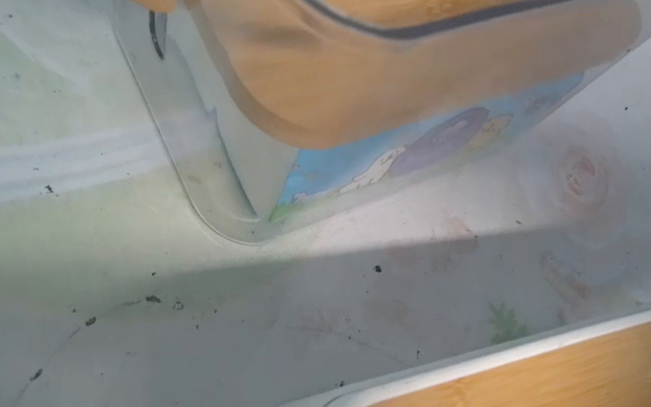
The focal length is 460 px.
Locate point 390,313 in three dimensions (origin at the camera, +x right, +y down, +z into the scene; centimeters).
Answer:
(2.8, 4.6, 19.4)

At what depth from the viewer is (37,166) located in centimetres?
16.8

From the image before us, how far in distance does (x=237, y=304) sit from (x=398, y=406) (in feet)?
0.291

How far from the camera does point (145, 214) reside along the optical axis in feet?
0.571

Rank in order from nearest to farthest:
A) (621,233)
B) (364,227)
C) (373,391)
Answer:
(373,391)
(364,227)
(621,233)

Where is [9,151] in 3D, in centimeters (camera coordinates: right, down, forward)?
(-10.9, -1.5, 16.6)

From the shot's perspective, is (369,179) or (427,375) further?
(369,179)

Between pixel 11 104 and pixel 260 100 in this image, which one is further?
pixel 11 104

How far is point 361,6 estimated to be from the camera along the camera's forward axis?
0.459 feet

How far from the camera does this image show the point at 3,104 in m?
0.172

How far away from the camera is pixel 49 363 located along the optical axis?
5.63 inches

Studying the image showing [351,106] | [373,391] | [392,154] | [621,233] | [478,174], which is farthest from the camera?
[621,233]

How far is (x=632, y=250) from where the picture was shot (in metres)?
0.269

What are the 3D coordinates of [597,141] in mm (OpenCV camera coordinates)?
(161, -30, 290)

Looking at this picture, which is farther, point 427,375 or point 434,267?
point 434,267

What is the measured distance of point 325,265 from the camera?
19.2 centimetres

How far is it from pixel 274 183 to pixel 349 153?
0.027 meters

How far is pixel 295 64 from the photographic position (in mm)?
124

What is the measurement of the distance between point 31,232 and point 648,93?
1.188 feet

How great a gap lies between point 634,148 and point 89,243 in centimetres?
31.0

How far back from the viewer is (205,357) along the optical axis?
16.1 centimetres

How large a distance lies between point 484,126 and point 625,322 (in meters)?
0.090
